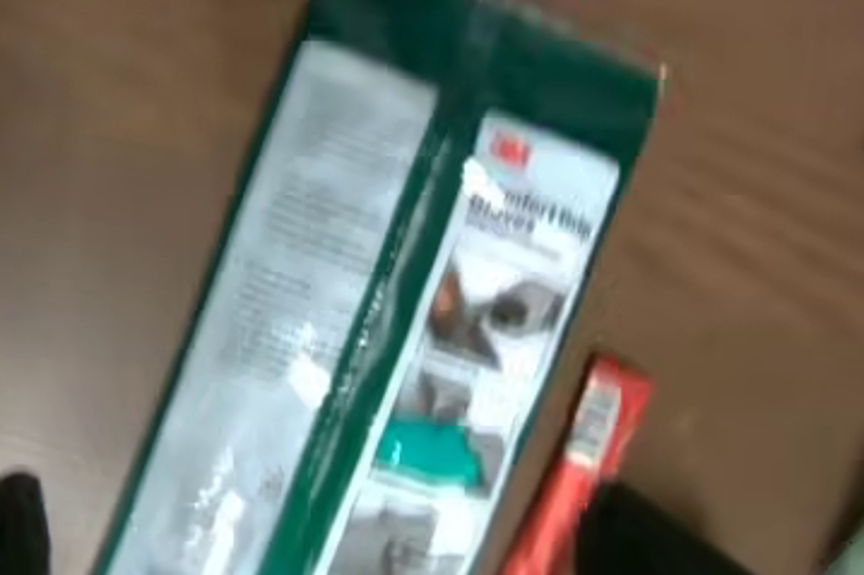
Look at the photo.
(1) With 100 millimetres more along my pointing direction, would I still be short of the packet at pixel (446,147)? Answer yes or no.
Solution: yes
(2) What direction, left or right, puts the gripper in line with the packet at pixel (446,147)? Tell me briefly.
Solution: Going by the photo, right.
